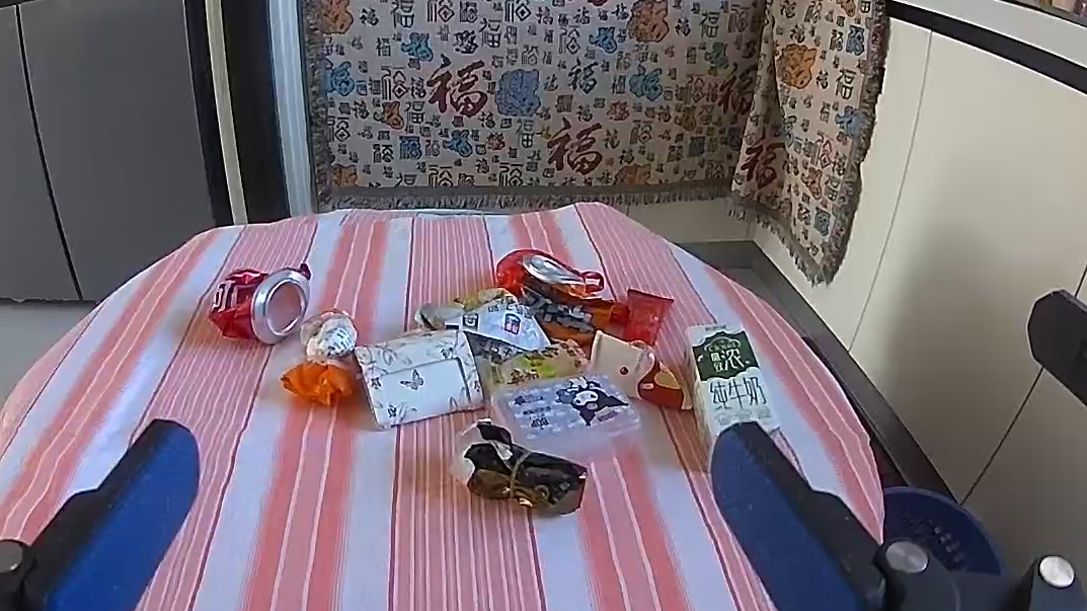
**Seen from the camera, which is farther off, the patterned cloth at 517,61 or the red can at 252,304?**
the patterned cloth

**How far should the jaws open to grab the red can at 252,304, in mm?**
57 millimetres

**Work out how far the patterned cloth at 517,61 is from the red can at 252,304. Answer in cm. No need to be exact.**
85 centimetres

